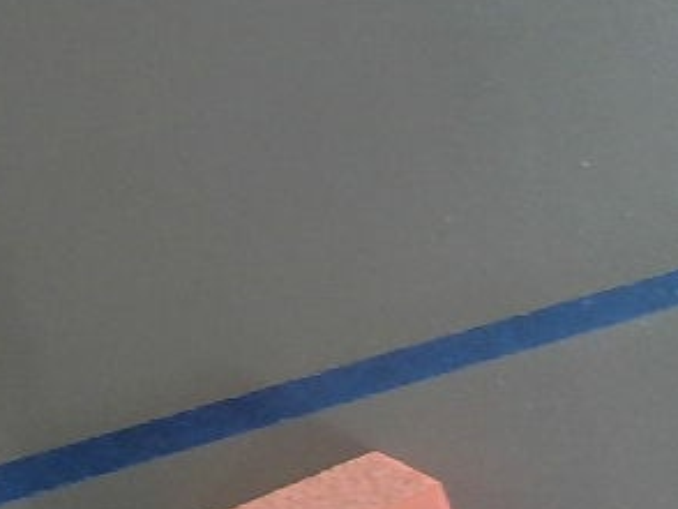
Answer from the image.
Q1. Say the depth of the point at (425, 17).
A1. 299 mm

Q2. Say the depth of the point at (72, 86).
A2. 277 mm

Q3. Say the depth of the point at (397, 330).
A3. 291 mm

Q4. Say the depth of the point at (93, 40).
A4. 279 mm

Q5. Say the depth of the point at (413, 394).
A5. 291 mm

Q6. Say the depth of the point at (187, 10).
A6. 285 mm

